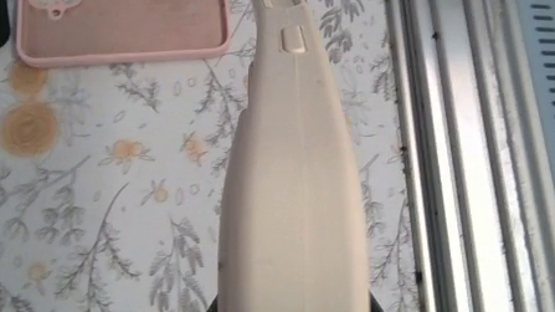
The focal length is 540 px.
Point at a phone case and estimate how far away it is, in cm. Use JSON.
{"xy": [118, 14], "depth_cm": 40.4}
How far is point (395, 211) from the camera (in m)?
0.38
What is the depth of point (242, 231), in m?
0.07
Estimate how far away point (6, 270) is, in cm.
33.6
